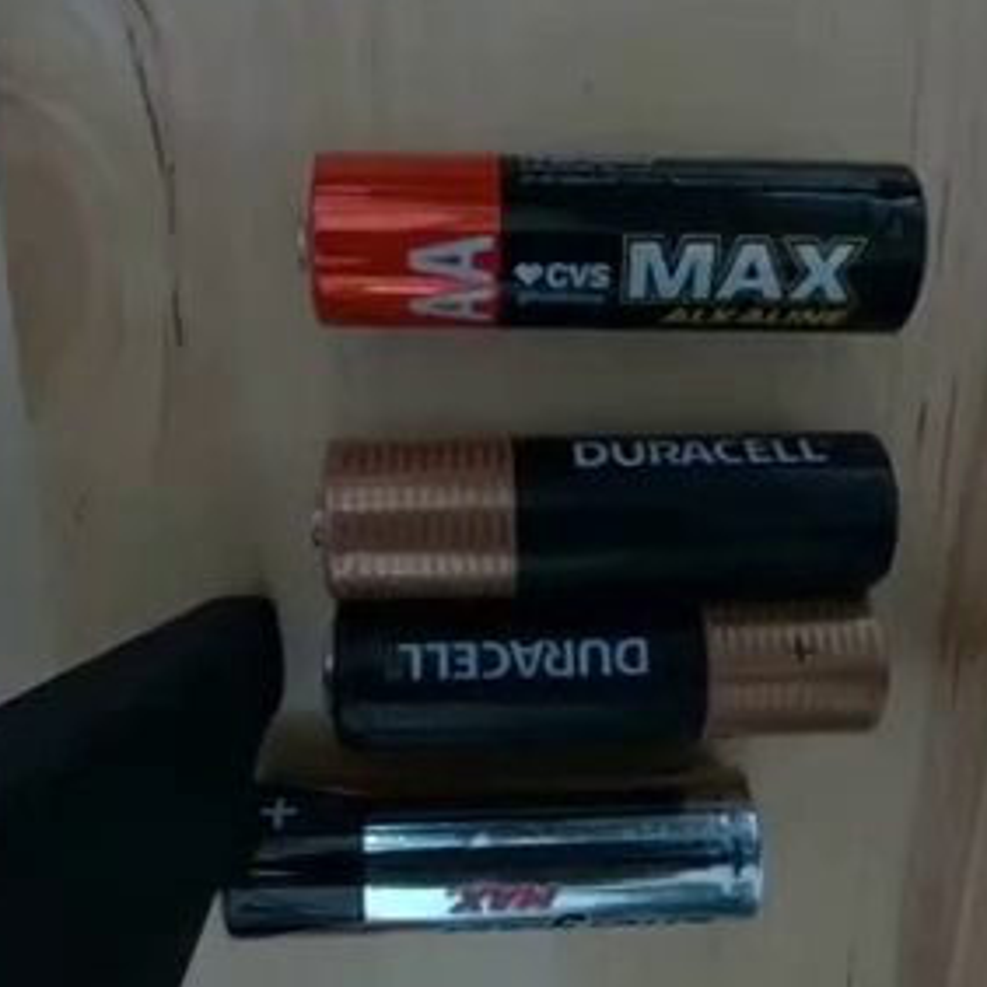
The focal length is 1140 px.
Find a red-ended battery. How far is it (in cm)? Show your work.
Position in the image: (453, 239)
Opposite edges: (302, 238), (925, 246)
Size in pixels = sqrt((925 - 302)^2 + (246 - 238)^2) = 623 px
Real size: about 4.9 cm
Depth = focal length * real size / size in pixels = 1140 * 4.9 / 623 = 9.0 cm
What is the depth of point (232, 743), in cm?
9.8
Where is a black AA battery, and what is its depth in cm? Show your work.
Position in the image: (645, 516)
Opposite edges: (320, 518), (894, 518)
Size in pixels = 894 - 320 = 574 px
Real size: about 4.9 cm
Depth = focal length * real size / size in pixels = 1140 * 4.9 / 574 = 9.7 cm
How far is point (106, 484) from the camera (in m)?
0.104
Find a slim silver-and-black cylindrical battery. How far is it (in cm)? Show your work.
Position in the image: (561, 859)
Opposite edges: (249, 862), (759, 845)
Size in pixels = sqrt((759 - 249)^2 + (862 - 845)^2) = 510 px
Real size: about 4.7 cm
Depth = focal length * real size / size in pixels = 1140 * 4.7 / 510 = 10.5 cm
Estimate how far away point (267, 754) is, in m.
0.112
